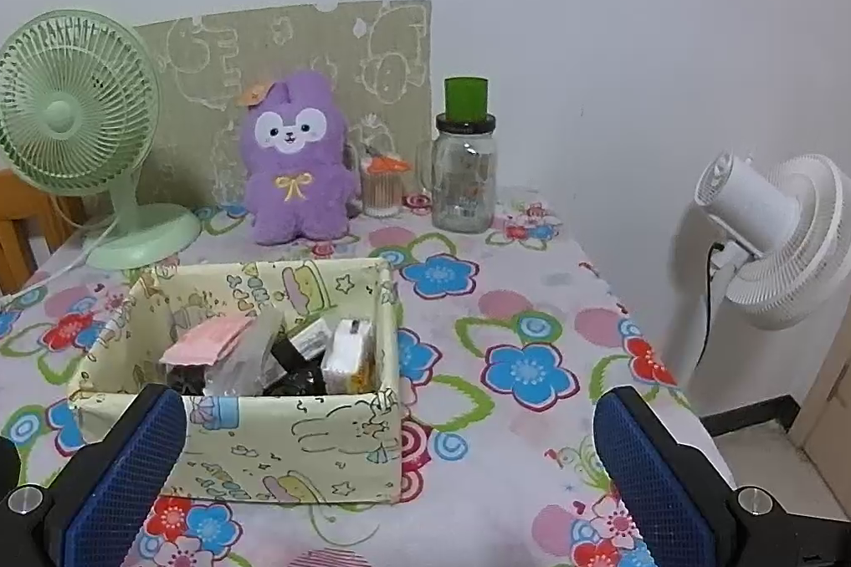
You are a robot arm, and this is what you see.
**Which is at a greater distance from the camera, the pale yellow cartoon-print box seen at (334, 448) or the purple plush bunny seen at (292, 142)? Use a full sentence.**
Looking at the pale yellow cartoon-print box seen at (334, 448) and the purple plush bunny seen at (292, 142), the one further back is the purple plush bunny.

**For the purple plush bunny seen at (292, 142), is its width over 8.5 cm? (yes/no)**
yes

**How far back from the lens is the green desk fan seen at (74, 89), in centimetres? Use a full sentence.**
The green desk fan seen at (74, 89) sits 45.2 cm from the camera.

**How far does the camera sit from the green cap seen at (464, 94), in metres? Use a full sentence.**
Measured from the camera, the green cap seen at (464, 94) is 0.573 m away.

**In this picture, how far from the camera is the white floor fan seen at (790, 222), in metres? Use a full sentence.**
The estimated depth of the white floor fan seen at (790, 222) from the camera is 0.587 m.

